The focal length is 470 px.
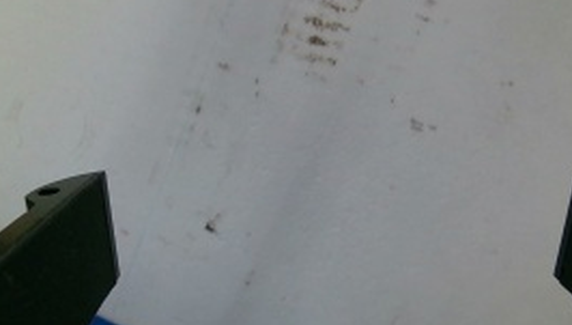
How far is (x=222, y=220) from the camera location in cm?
30.0

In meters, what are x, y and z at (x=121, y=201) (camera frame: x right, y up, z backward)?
(-0.108, -0.026, -0.308)

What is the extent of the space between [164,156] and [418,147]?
161 millimetres

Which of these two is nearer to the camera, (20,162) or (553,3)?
(553,3)

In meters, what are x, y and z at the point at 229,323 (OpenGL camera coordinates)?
(-0.037, -0.105, -0.300)

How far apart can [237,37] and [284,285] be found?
16.0cm

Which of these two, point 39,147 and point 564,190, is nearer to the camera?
point 564,190

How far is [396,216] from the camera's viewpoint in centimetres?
28.8

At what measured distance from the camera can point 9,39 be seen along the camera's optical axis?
31.7cm

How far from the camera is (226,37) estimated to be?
11.79 inches

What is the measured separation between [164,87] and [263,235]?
0.377ft

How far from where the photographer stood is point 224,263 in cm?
30.0

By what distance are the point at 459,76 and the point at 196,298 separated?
0.709 ft

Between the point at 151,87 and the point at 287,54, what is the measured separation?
0.296ft

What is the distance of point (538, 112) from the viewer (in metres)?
0.278

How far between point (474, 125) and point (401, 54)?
0.062 meters

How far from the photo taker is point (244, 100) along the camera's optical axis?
0.298 meters

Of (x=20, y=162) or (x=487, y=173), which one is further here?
(x=20, y=162)

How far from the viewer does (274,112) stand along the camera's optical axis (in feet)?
0.971

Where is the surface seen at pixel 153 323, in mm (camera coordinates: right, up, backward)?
(-87, -107, -306)

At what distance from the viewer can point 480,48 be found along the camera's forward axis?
28.1cm
